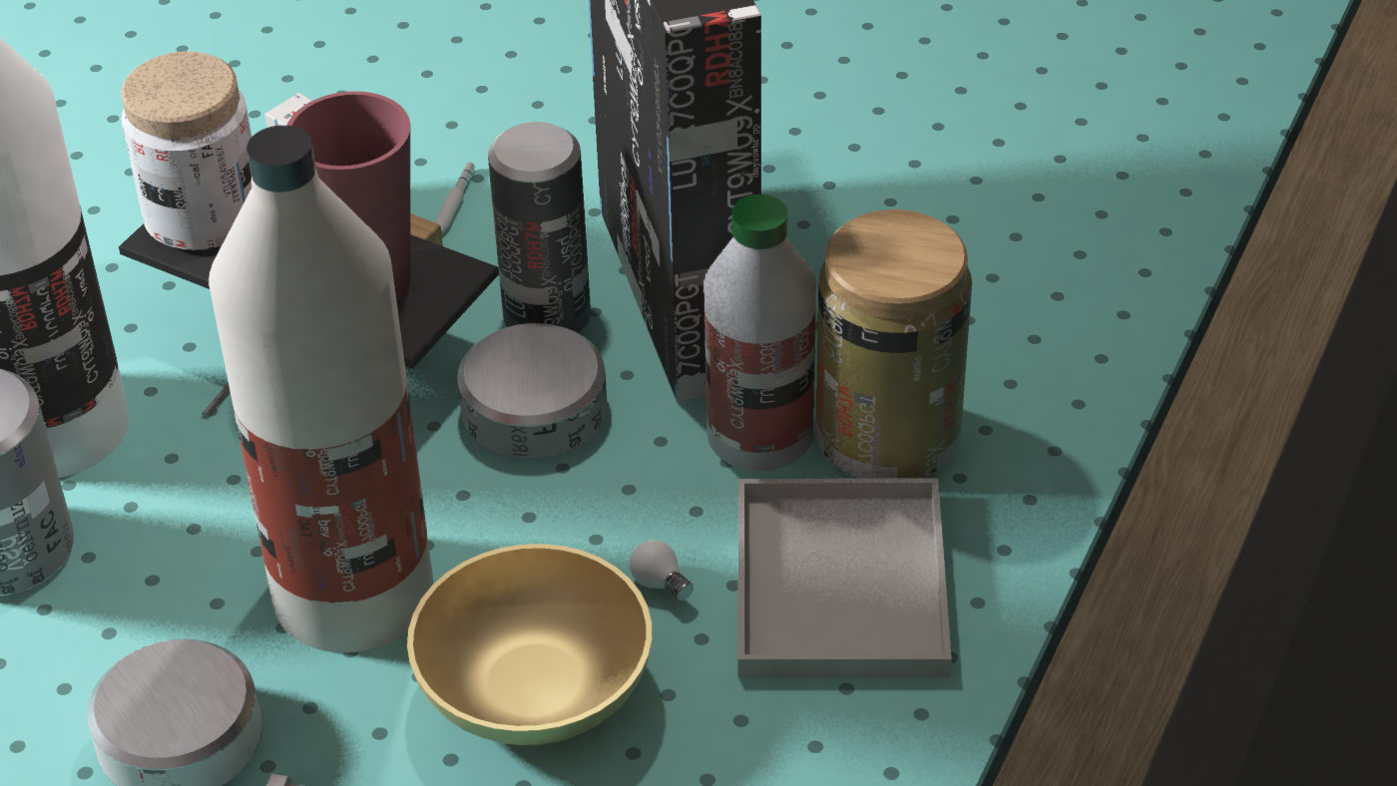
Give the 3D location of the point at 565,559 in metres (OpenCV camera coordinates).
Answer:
(-0.071, 0.089, 1.389)

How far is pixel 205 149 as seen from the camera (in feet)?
4.842

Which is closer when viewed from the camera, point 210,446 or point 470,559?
point 470,559

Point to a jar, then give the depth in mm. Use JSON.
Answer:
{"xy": [188, 148], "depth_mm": 1472}

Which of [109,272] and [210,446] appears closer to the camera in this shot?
[210,446]

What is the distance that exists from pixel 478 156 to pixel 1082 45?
41.8cm

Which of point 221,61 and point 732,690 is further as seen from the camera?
point 221,61

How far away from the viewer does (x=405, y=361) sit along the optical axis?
146.5 centimetres

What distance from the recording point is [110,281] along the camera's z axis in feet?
5.280

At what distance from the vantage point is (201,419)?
1521 millimetres

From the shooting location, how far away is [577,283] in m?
1.535

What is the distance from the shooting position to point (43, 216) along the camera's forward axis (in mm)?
1372

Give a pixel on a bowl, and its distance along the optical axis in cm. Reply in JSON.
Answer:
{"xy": [530, 643], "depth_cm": 138.8}

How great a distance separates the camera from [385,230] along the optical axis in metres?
1.451

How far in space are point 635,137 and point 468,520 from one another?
23.6 centimetres

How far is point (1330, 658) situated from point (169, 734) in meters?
0.689

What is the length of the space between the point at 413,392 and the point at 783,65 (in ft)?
1.263

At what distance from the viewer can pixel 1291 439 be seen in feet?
2.275

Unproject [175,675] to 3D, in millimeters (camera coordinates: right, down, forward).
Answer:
(-269, 145, 1337)
